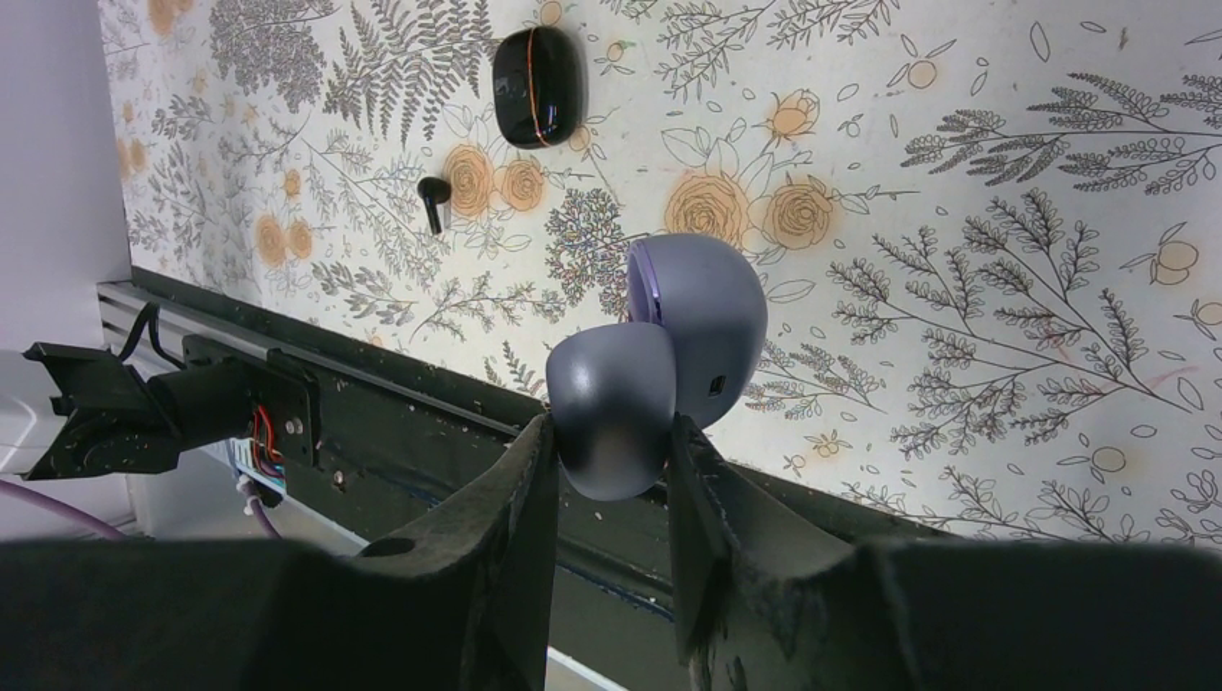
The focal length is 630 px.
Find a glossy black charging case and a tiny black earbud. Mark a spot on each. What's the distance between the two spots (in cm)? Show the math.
Glossy black charging case: at (536, 65), depth ≈ 28.0 cm
Tiny black earbud: at (434, 187), depth ≈ 34.7 cm
Gap in the image plane ≈ 7.6 cm
Depth gap = 34.7 − 28.0 = 6.7 cm
Distance = √(gap in the image plane² + depth gap²) = √(7.6² + 6.7²) = 10.1 cm
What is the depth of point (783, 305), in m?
0.263
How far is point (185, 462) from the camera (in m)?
0.632
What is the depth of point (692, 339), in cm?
12.9
